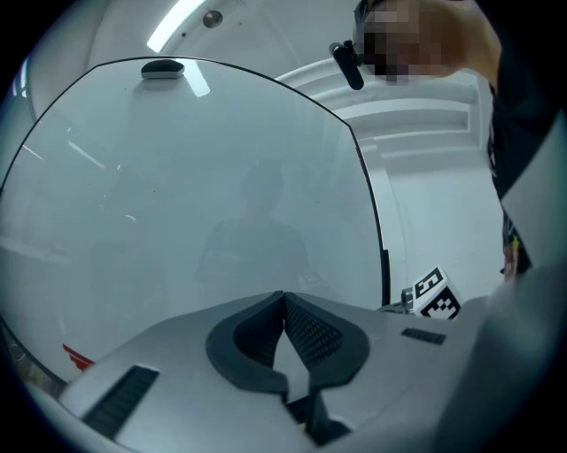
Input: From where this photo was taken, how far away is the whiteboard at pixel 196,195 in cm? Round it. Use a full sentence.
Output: From the viewpoint of this photo, the whiteboard at pixel 196,195 is 16 centimetres away.
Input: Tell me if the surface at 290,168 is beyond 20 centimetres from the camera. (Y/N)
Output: Y
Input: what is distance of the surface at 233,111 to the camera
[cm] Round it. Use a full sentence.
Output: Relative to the camera, the surface at 233,111 sits at a depth of 22 centimetres.
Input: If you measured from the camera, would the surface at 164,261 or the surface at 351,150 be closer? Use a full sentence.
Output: The nearer to the camera, of the surface at 164,261 and the surface at 351,150, is the surface at 164,261.
